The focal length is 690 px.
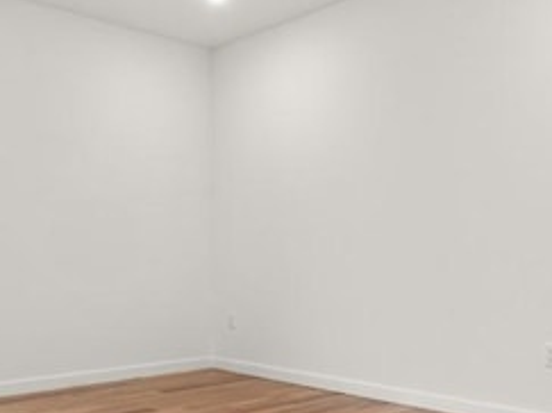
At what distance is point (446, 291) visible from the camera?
425cm

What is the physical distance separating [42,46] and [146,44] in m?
0.95

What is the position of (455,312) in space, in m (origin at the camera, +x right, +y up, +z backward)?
(1.03, -0.63, -4.20)

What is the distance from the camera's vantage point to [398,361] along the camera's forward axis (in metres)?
4.44

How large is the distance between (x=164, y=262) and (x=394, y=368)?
200 cm

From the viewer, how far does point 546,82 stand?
394cm

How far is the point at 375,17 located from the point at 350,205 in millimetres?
1240

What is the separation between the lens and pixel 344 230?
190 inches

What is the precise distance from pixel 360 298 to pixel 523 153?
1387mm

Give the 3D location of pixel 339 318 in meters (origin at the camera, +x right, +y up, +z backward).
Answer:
(0.42, -0.78, -4.82)

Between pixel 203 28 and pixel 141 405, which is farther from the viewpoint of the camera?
pixel 203 28

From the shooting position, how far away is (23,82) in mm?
4625

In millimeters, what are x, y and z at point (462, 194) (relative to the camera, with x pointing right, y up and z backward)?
(1062, 60, -4237)

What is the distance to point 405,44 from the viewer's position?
4553 mm

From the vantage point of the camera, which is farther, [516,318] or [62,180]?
[62,180]

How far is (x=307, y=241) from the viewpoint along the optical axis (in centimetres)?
507

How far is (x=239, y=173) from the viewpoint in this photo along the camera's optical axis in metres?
5.60

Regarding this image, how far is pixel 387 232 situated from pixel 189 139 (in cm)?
196

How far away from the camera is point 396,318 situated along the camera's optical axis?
4.49m

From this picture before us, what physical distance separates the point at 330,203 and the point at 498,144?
124cm
